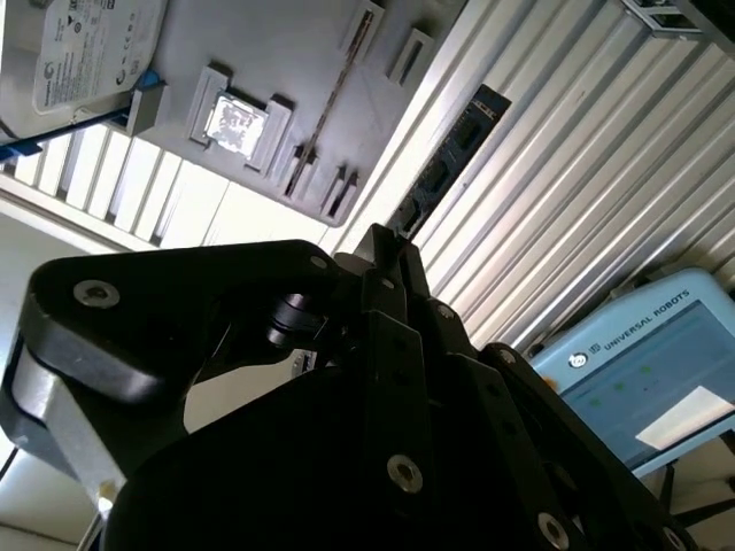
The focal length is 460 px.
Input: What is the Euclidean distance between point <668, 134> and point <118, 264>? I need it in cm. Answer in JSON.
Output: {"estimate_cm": 38.9}
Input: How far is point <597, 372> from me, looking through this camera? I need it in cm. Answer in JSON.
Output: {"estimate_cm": 41.0}
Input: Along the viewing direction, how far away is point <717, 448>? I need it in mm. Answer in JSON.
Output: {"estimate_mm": 1728}
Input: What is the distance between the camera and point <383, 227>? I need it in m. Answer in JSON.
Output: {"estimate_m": 0.157}
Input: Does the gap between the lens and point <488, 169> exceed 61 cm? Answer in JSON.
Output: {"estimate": false}
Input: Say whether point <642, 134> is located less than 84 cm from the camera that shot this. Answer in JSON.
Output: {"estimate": true}
